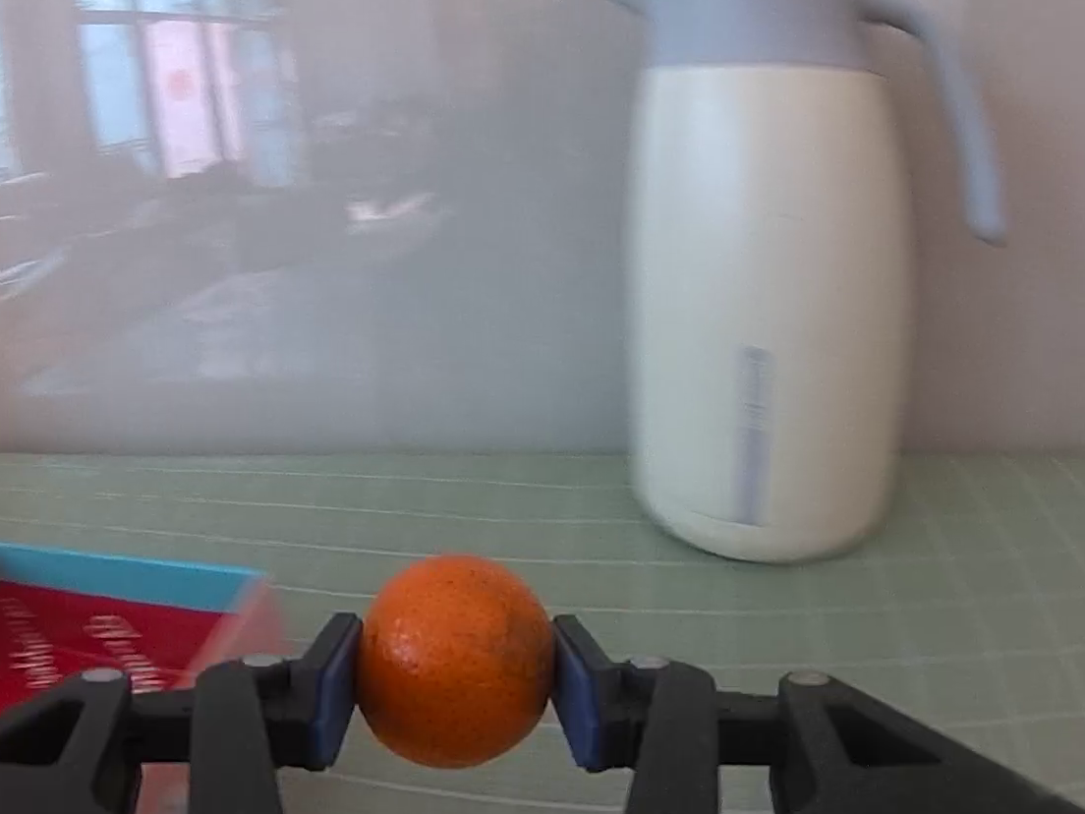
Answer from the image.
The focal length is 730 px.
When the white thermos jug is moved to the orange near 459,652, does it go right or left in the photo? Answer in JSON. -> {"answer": "left"}
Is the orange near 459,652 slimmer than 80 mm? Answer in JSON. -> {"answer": true}
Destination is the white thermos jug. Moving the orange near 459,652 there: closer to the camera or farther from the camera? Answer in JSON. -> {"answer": "farther"}
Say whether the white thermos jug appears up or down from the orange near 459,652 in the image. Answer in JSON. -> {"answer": "up"}
